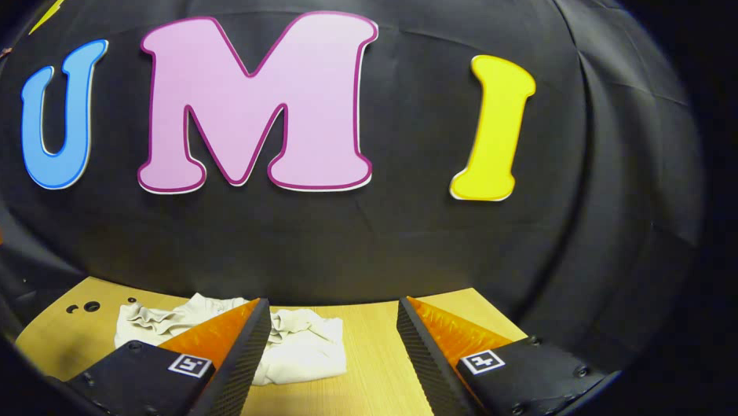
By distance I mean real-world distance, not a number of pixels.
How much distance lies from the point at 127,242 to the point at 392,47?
632 mm

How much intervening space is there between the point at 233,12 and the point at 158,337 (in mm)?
662

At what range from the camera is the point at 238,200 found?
338 mm

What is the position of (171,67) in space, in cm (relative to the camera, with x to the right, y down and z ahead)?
(-26.7, -22.6, 21.9)

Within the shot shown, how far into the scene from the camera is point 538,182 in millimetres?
518

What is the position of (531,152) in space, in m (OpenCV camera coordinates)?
(0.382, -0.134, 0.482)

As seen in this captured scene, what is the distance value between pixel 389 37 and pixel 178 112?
13.53 inches

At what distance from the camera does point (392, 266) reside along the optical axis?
503mm

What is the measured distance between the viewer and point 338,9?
26.9 cm

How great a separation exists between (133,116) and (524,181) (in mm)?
759

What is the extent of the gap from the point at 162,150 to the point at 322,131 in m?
0.240

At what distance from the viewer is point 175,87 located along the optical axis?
234 mm

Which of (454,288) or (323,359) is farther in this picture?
(454,288)

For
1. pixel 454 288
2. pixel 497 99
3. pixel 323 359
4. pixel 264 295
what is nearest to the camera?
pixel 323 359

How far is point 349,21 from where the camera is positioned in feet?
0.924

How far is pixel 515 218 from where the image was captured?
1.783 ft

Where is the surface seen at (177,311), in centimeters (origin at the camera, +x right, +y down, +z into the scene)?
(-39.6, 26.8, 38.6)

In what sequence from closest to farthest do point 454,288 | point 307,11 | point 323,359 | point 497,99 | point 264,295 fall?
1. point 307,11
2. point 323,359
3. point 497,99
4. point 264,295
5. point 454,288

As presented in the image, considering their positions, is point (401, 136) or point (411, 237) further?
point (411, 237)

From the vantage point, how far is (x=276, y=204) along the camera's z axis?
361 mm

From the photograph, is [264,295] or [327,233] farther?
[264,295]

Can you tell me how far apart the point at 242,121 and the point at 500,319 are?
70.3 centimetres

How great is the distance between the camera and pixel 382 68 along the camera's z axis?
1.080 feet
